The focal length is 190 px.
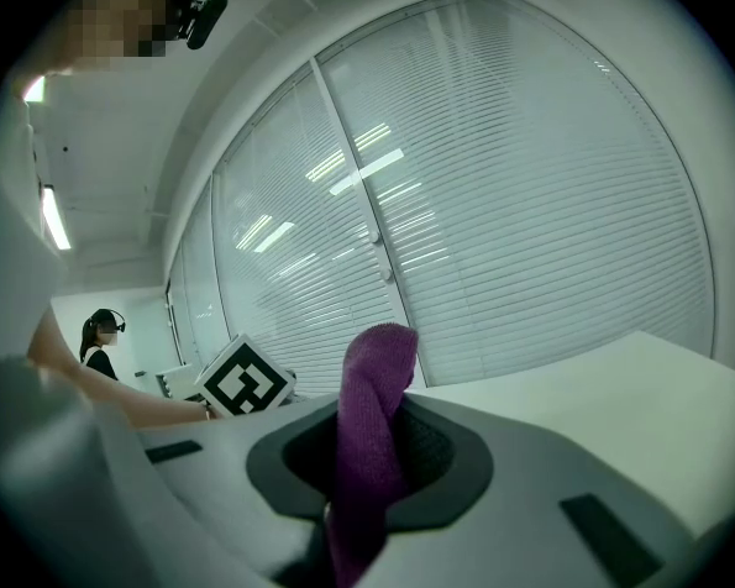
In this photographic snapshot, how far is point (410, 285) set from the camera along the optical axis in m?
0.497

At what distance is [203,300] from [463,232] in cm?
177.9

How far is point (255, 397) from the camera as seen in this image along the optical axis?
130 mm

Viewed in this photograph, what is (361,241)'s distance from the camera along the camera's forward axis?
0.551 metres

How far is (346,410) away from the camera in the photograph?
7.4cm

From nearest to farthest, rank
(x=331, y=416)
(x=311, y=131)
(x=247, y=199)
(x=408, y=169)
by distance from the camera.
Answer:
(x=331, y=416) < (x=408, y=169) < (x=311, y=131) < (x=247, y=199)

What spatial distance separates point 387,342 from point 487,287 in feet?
1.378

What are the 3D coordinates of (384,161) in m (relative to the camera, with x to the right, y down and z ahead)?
(0.051, -0.405, 0.499)

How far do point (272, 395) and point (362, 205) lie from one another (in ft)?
1.690

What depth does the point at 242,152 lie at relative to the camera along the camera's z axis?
2.922 ft

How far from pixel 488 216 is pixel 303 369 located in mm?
822

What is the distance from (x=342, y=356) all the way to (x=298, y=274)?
34.3 centimetres

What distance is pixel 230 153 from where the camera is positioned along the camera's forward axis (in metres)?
0.997

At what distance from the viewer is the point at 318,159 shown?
0.608m

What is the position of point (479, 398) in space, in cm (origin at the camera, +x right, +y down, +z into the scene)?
(24.0, 22.4, 33.1)

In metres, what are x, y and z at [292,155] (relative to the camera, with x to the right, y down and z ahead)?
(-0.328, -0.603, 0.673)

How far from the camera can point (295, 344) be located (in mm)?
725

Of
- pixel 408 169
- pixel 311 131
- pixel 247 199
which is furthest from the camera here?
pixel 247 199

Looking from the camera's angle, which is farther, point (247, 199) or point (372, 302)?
point (247, 199)

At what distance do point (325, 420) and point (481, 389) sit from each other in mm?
437

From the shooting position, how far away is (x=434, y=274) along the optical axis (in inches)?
18.31

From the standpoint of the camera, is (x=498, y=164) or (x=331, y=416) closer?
(x=331, y=416)

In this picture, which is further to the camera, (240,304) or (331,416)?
(240,304)
